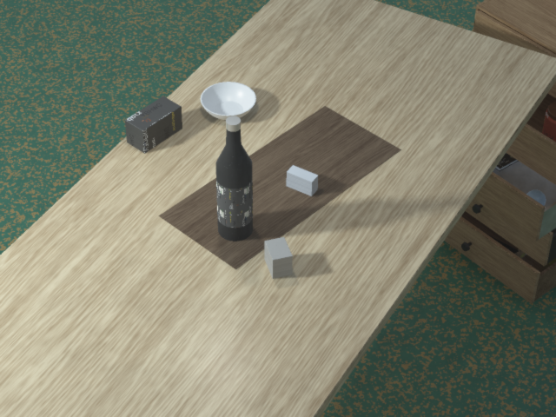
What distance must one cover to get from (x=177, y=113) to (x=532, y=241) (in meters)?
1.145

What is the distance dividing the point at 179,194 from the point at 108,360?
1.654ft

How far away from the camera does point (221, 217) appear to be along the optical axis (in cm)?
276.2

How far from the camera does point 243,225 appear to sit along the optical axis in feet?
9.073

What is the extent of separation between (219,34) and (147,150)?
175.1cm

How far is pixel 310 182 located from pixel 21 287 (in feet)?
2.197

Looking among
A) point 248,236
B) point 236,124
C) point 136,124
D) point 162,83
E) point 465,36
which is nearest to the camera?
point 236,124

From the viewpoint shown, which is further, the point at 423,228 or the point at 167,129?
the point at 167,129

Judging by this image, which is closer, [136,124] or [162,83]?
[136,124]

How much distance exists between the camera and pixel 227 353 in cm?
255.7

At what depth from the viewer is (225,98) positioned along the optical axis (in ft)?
10.335

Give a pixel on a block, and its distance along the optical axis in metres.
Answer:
(301, 180), 2.885 metres

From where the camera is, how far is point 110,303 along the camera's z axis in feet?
8.707

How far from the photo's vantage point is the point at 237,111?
312.0cm

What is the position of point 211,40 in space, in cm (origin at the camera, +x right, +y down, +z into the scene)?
(-23.9, -60.3, 465.7)

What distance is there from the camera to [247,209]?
8.999 feet

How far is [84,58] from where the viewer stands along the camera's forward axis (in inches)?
179.90

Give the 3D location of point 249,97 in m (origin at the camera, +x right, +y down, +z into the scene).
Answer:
(-0.068, -0.267, 3.127)
